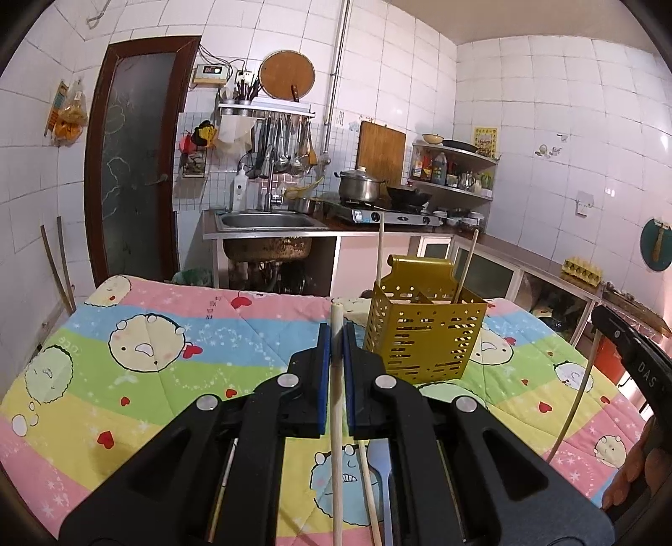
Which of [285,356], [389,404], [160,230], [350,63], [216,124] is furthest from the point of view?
[350,63]

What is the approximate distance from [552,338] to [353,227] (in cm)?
104.5

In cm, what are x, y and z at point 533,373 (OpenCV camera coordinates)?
(34.9, 18.8, 33.1)

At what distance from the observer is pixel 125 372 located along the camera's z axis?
0.241 metres

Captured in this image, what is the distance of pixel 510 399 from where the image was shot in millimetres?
289

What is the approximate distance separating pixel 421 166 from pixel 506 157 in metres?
0.768

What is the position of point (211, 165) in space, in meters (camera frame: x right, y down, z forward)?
(-0.730, -0.599, 1.315)

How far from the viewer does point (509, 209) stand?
1.750 meters

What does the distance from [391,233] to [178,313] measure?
115.5 cm

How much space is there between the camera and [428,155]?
6.418 ft

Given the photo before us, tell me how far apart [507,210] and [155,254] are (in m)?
2.608

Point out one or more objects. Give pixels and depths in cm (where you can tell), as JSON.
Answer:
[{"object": "blue spoon", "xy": [384, 475], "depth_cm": 19.4}, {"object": "pale wooden chopstick", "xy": [337, 403]}, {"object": "cartoon-print quilt", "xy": [168, 361], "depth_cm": 29.3}, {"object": "yellow slotted utensil holder", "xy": [424, 336], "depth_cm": 31.0}]

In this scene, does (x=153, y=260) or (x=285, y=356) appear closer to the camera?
(x=285, y=356)

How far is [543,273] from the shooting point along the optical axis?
111.4cm

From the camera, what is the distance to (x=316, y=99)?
1448mm

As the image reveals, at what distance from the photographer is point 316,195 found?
5.429 ft

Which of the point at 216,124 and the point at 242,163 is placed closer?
the point at 216,124

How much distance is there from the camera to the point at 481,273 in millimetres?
1500
